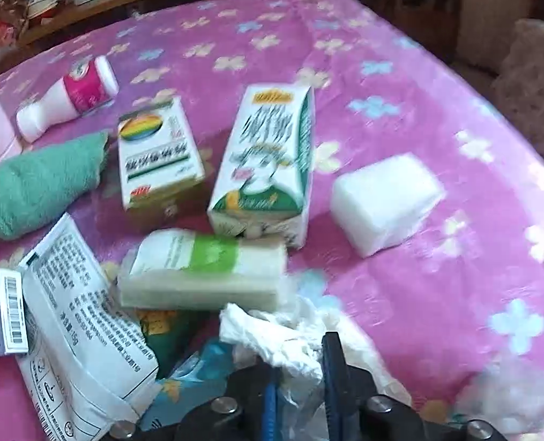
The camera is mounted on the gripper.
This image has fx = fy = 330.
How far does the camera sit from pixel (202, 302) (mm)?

Approximately 135 mm

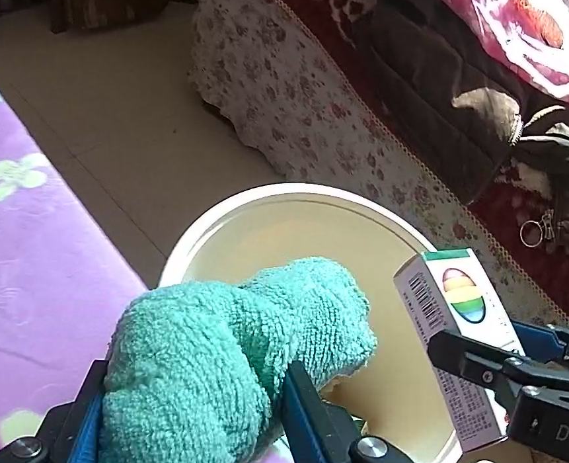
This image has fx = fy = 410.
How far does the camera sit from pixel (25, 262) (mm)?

Approximately 152 mm

